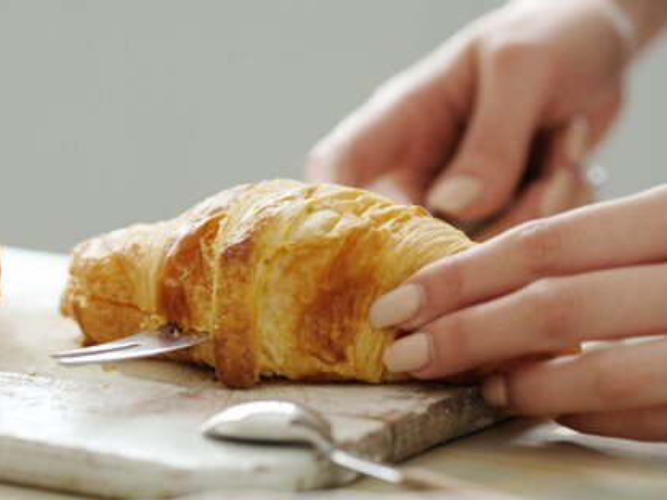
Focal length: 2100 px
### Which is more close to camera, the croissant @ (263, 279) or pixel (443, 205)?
croissant @ (263, 279)

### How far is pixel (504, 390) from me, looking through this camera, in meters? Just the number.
0.628

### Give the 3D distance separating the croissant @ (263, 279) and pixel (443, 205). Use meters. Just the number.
0.216

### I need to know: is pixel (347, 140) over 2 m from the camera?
no

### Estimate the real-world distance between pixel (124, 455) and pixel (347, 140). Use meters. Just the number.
0.347

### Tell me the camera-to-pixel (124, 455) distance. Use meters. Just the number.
0.569

